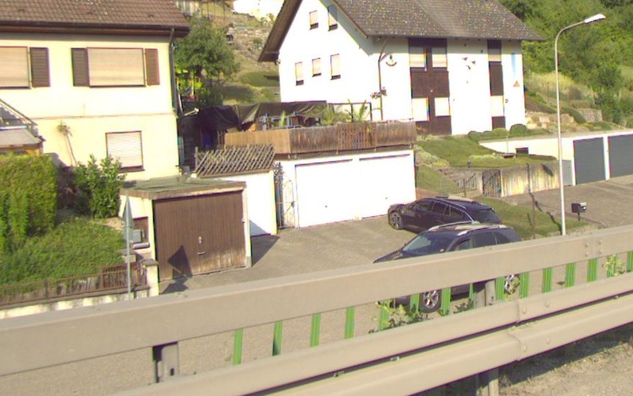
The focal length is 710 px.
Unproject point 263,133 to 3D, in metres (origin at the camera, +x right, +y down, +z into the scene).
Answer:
(-2.08, -2.46, 27.99)

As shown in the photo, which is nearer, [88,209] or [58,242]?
[58,242]

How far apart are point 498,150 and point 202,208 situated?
863 inches

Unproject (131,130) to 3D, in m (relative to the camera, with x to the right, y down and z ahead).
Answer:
(-6.26, -2.23, 24.36)

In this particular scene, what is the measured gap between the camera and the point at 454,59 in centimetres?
4103

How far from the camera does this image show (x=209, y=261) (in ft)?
67.6

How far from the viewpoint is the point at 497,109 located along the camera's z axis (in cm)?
4323

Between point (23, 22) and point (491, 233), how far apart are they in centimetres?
1513

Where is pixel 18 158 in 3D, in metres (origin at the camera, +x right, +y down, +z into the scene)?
(-7.66, -1.00, 18.57)

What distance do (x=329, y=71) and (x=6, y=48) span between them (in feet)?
73.2

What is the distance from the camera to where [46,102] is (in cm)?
2273

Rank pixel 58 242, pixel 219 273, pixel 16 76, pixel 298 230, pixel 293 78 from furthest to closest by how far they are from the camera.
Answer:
pixel 293 78, pixel 298 230, pixel 16 76, pixel 219 273, pixel 58 242

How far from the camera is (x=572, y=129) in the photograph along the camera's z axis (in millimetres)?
37431

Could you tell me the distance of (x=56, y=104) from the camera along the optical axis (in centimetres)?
2288

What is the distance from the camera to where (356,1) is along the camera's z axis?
3874 centimetres

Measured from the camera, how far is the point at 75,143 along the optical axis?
23313 millimetres

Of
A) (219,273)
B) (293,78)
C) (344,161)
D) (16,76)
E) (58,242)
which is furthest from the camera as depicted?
(293,78)

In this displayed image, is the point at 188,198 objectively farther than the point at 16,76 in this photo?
No

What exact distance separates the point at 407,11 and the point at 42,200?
26628 millimetres

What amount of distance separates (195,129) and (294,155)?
34.0 feet

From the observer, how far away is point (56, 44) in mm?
22785

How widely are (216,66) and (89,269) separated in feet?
76.8

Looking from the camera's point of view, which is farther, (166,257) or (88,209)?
(88,209)
